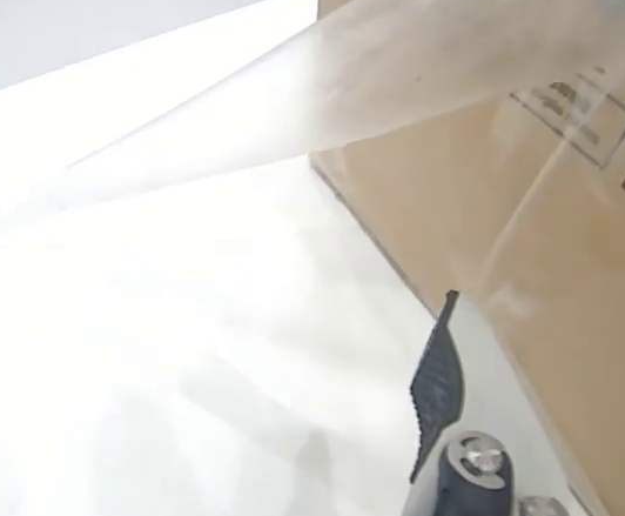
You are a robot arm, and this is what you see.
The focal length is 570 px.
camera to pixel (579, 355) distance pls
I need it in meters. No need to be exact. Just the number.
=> 0.17
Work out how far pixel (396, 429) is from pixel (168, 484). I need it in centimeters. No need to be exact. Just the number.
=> 8
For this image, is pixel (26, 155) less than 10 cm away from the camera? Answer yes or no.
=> no
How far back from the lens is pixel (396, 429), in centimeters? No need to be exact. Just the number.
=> 21
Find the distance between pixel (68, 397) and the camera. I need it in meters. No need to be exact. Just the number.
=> 0.20
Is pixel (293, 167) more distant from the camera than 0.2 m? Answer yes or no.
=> yes
